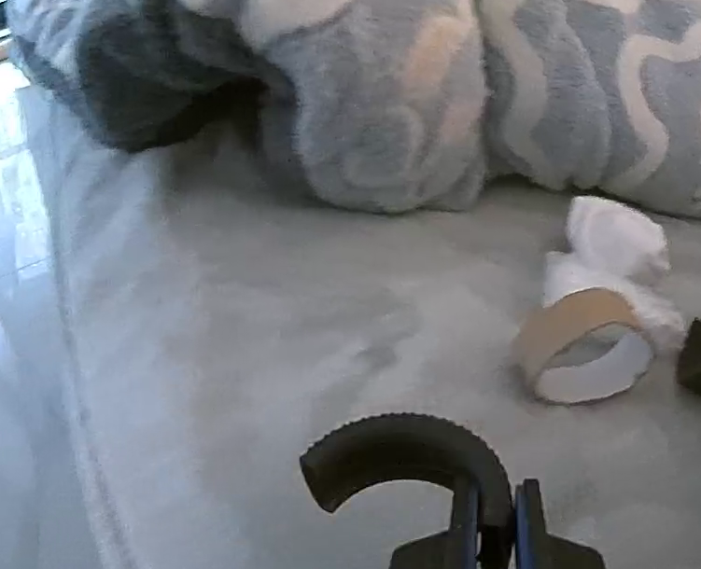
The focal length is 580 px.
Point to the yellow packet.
Not in the image

Give the pixel coordinates of the bed.
(x=238, y=331)

What is the depth value of the curved black plastic hook? Round it. Say it as you would aloud.
Five inches

